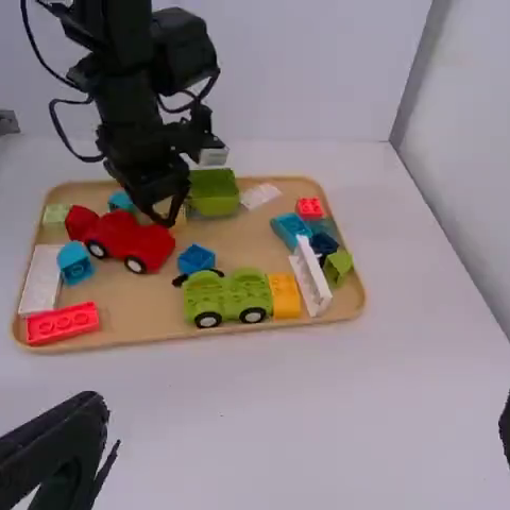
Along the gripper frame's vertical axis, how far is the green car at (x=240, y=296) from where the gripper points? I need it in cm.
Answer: down: 16.4 centimetres
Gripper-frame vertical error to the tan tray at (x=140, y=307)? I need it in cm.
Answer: down: 17.4 centimetres
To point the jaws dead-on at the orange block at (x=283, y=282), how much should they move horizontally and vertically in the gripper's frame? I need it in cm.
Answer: left: 2.7 centimetres / down: 16.5 centimetres
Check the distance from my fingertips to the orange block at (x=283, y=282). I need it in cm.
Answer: roughly 39.6 centimetres
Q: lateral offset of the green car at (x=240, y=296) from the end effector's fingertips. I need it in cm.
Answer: left: 7.2 centimetres
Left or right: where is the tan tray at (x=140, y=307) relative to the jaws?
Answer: left
